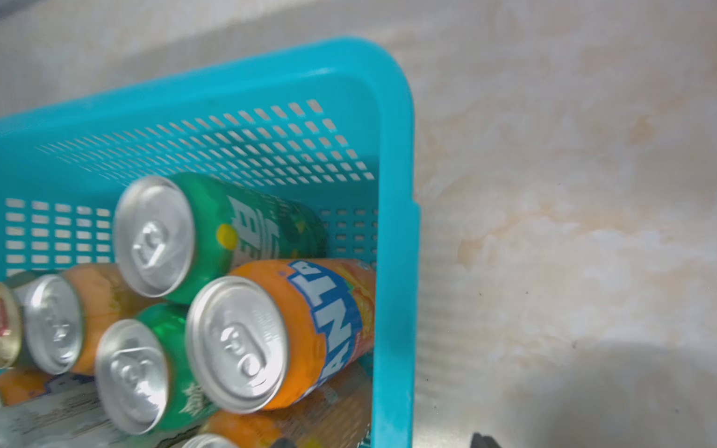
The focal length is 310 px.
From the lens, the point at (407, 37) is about 23.6 cm away.
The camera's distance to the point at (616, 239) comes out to 16.6 cm.
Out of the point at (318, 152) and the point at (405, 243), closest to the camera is the point at (405, 243).
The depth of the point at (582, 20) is 18.6 cm.
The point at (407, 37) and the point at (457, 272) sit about 15.9 cm from each other.
